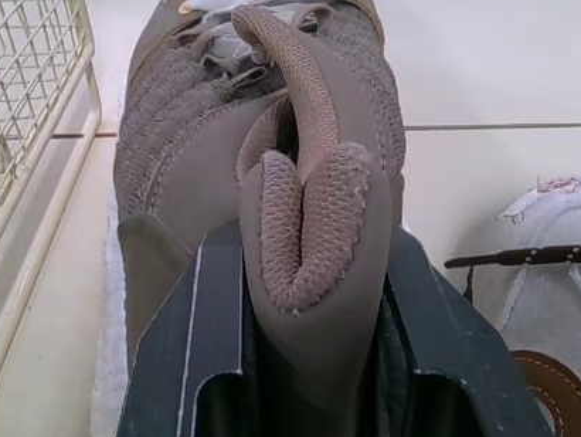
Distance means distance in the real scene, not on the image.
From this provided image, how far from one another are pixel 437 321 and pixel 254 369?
22mm

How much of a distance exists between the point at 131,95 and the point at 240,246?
0.083m

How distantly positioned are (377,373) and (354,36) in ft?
0.289

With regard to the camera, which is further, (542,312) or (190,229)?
(542,312)

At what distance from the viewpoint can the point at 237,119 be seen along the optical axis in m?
0.104

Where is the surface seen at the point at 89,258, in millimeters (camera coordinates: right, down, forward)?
(-71, 14, 190)

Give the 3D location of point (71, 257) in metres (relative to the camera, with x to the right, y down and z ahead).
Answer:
(-0.078, 0.014, 0.190)

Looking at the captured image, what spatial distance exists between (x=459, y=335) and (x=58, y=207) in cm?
18.0

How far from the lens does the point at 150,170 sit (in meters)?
0.111

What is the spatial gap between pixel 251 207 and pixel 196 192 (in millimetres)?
28

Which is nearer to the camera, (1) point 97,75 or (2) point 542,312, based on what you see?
(2) point 542,312

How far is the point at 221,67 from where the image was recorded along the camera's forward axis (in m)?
0.121

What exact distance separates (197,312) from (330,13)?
0.098m

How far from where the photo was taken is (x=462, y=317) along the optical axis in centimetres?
6.6

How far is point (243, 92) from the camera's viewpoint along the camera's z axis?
11.2cm

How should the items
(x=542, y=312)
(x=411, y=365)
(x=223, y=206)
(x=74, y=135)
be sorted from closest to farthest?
(x=411, y=365) → (x=223, y=206) → (x=542, y=312) → (x=74, y=135)

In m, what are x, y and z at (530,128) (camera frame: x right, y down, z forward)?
(0.103, -0.039, 0.248)

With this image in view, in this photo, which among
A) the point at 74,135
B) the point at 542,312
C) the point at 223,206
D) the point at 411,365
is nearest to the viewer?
the point at 411,365

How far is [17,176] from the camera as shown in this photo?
194 millimetres

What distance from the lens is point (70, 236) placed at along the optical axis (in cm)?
19.7

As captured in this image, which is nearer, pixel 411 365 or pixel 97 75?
pixel 411 365

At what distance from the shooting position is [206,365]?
0.191 ft

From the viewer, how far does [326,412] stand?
69mm
